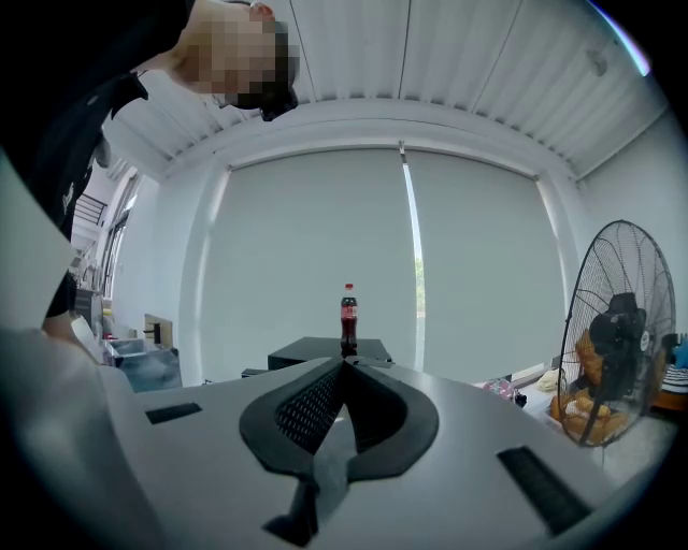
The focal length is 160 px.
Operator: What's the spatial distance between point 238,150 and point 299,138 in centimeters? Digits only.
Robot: 63.4
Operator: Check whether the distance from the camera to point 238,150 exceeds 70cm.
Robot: Yes
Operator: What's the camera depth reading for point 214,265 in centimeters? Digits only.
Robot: 113.1
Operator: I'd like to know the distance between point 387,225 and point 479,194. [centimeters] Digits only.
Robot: 90.1
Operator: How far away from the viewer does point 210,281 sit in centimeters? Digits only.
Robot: 111.2
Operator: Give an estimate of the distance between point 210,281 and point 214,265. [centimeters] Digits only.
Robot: 13.9
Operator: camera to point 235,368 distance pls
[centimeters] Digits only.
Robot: 99.2
